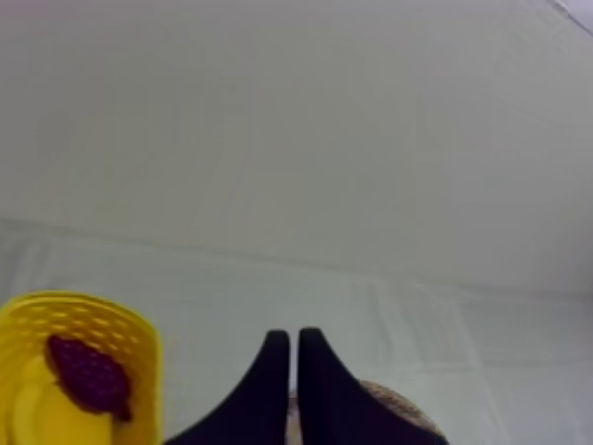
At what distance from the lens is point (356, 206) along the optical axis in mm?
726

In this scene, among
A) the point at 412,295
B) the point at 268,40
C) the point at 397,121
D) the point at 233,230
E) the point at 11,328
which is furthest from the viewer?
the point at 412,295

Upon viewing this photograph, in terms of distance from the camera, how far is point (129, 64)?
524 mm

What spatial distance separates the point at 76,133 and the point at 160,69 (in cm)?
15.3

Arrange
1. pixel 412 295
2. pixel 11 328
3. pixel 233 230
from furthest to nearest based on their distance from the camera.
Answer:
1. pixel 412 295
2. pixel 233 230
3. pixel 11 328

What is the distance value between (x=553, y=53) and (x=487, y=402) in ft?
1.87

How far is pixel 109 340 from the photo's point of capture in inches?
20.18

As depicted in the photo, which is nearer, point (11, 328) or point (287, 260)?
point (11, 328)

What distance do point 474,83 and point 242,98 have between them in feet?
1.09

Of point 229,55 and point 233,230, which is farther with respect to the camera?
point 233,230

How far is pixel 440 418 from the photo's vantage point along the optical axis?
2.074 ft

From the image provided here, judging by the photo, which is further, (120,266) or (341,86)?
(120,266)

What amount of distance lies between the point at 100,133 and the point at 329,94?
1.037 feet

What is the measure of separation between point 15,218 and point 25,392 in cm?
31.7

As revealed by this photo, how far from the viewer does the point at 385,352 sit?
70.8 centimetres

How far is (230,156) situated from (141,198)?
151 mm

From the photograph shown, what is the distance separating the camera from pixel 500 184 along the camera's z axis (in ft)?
2.42

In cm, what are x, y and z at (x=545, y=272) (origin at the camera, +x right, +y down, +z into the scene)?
(56.6, 11.3, 92.8)

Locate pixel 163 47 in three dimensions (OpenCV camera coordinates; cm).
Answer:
(-16.2, -21.5, 51.8)

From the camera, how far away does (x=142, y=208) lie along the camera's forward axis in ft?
2.20

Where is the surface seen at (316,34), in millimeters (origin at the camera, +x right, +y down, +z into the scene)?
(26, -234, 538)

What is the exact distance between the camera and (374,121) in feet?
2.07

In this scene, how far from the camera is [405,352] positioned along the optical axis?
2.365 ft
